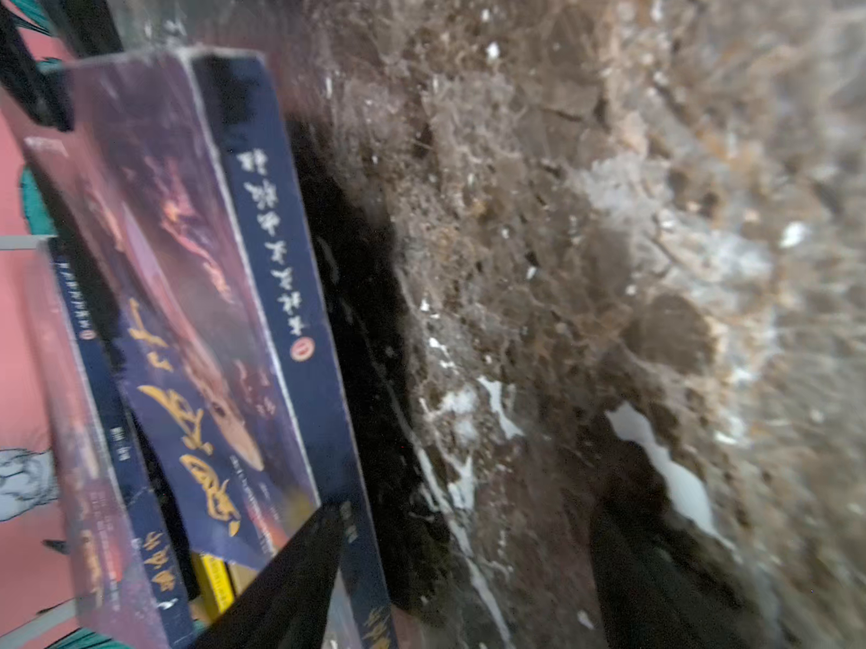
Input: In this picture, the book at column 168, row 177 is left of the gripper or right?
Output: Left.
Input: depth from camera for the book at column 168, row 177
No need to be exact. Don't use digits.
Output: Seven centimetres.
